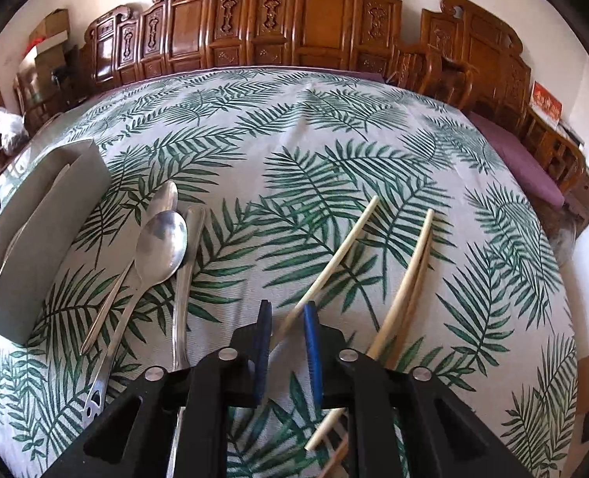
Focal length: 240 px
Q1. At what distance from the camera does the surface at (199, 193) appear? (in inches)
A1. About 7.3 in from the camera.

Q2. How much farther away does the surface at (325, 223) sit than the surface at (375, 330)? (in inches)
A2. 1.8 in farther.

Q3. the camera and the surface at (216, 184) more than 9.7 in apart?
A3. nope

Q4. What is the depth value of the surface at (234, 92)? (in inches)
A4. It's 13.7 in away.

